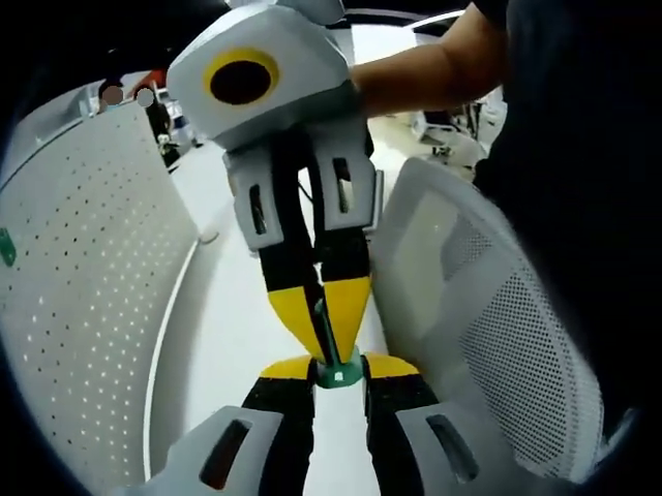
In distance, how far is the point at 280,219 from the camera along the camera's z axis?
104 mm

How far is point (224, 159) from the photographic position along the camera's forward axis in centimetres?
11.0

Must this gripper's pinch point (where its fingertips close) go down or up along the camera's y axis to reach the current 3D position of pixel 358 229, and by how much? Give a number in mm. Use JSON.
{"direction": "up", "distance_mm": 60}

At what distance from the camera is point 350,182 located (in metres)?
0.097

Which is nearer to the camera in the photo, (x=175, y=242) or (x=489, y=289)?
(x=489, y=289)

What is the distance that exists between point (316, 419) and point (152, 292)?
33.3 cm

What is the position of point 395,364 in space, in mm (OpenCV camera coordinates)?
(28, 51, 88)

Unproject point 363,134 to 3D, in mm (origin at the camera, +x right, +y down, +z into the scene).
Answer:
(14, -56, 93)

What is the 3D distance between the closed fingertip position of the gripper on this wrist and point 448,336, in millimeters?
143

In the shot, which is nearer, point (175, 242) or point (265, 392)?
point (265, 392)

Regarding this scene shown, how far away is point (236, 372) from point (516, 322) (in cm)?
32.2

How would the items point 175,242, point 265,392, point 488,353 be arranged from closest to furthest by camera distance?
point 265,392 < point 488,353 < point 175,242

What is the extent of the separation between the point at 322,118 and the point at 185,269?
447 mm

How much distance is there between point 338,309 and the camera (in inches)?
3.84

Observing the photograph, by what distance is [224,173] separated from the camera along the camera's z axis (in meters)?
0.770

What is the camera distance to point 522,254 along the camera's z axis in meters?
0.131

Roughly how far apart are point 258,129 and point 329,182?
0.046 metres

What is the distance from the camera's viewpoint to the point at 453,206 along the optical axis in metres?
0.204

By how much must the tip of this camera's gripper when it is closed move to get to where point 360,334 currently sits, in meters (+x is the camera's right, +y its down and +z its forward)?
(0.036, 0.054, 0.143)

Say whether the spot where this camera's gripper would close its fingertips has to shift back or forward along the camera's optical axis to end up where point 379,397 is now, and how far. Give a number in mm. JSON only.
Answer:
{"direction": "back", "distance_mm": 59}

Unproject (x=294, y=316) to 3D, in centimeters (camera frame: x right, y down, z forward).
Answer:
(-2.0, 3.1, 10.3)

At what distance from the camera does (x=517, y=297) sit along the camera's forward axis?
0.132m

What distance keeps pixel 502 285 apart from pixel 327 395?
215mm

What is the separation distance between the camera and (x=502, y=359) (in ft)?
0.442

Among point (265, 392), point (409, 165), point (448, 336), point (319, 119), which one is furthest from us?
point (409, 165)

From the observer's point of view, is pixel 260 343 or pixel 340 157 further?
pixel 260 343

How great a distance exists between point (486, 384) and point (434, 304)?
0.109m
